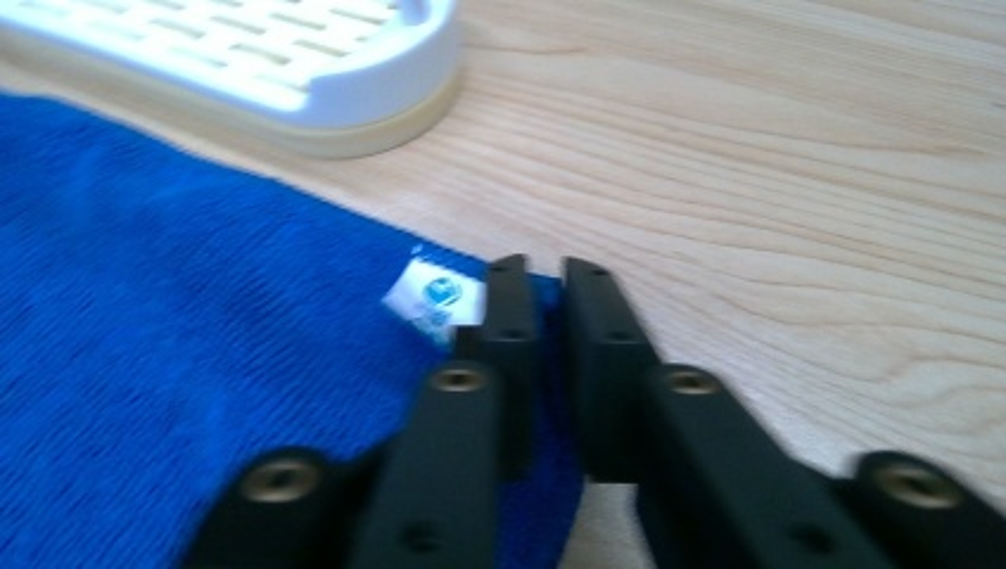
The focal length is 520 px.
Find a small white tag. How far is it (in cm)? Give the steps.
Position in the image: (435, 297)
Endpoints: (419, 327), (458, 273)
Size in pixels = sqrt((458 - 419)^2 + (327 - 273)^2) = 67 px
Actual size ≈ 1.5 cm
Distance = focal length * actual size / size in pixels = 520 * 1.5 / 67 = 11.6 cm
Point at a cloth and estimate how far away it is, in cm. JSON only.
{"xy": [207, 347], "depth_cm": 11.1}
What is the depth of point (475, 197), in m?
0.135
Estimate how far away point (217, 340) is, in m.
0.112
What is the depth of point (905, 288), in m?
0.120
